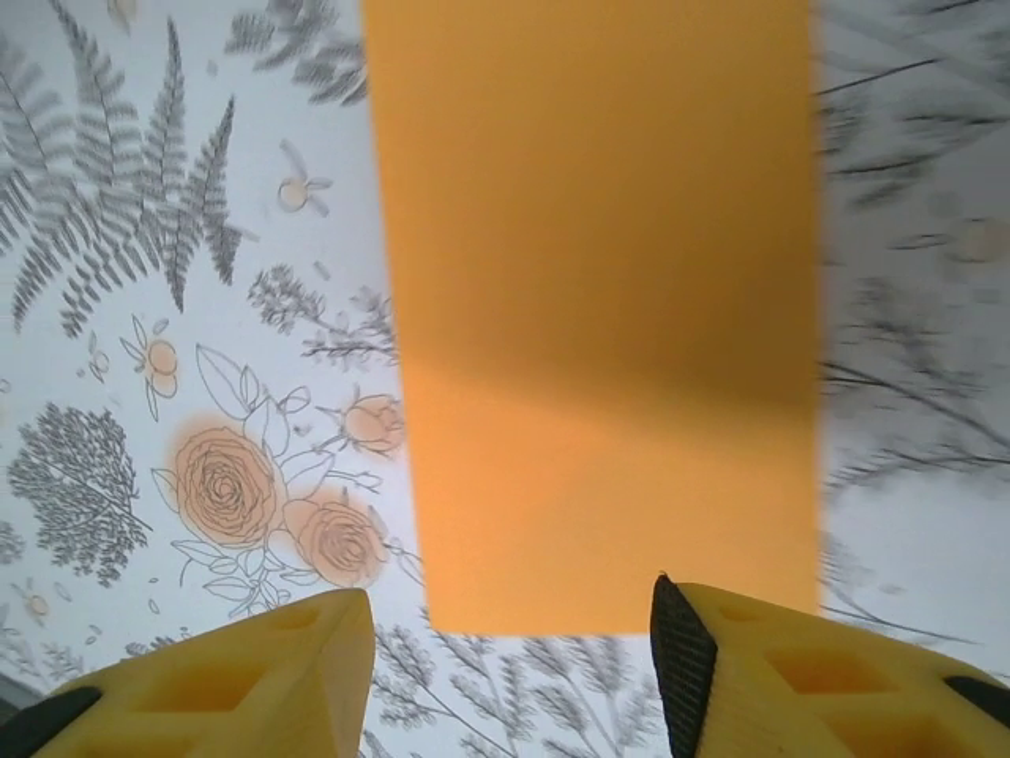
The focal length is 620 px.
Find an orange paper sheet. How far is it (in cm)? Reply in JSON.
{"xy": [597, 161], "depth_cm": 14.1}
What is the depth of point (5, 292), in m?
0.199
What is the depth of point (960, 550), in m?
0.136
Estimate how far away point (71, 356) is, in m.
0.196
